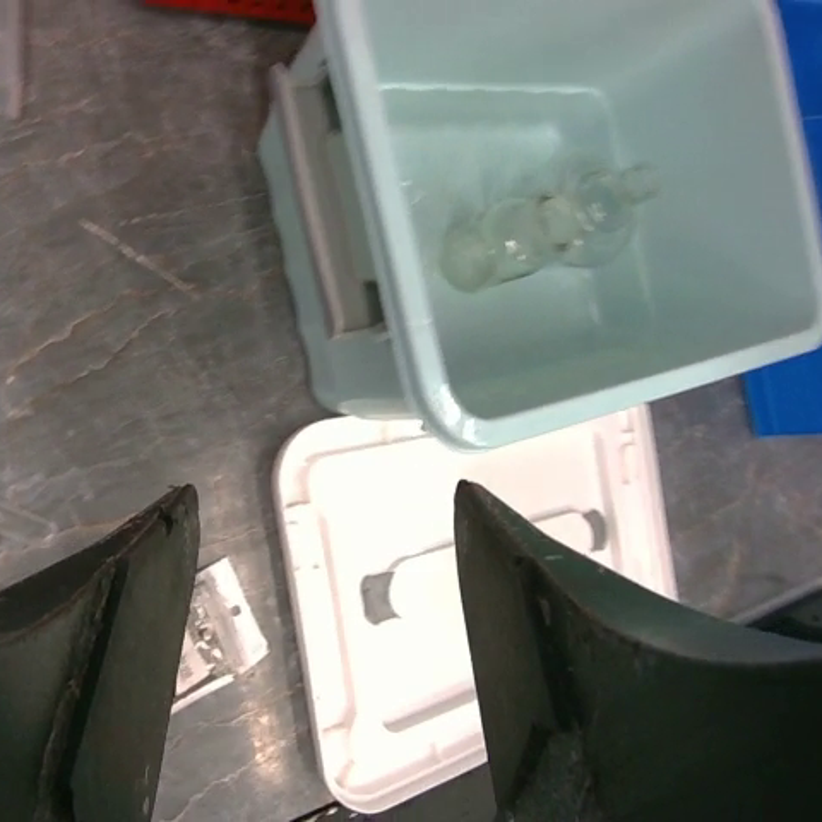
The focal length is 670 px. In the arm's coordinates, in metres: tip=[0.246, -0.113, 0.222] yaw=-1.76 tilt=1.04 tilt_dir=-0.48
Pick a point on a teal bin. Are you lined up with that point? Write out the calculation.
Teal bin: at (420, 110)
Spot straight below the gripper: (146, 494)
Error right in the image ≈ 0.151 m
Error up in the image ≈ 0.231 m
Image right, in the arm's axes = (cos(yaw), sin(yaw)) = (cos(-1.76), sin(-1.76)) = (-0.188, -0.982)
Image up, in the arm's axes = (-sin(yaw), cos(yaw)) = (0.982, -0.188)
Move = error right × image right + error up × image up = 0.151 × (-0.188, -0.982) + 0.231 × (0.982, -0.188) = (0.198, -0.192) m
Target = tip + move = (0.246, -0.113) + (0.198, -0.192) = (0.444, -0.305) m
Distance to move = √(0.198² + (-0.192)²) = 0.276 m
Lined up (within 0.02 m)? 0.276 ≥ 0.02, so no
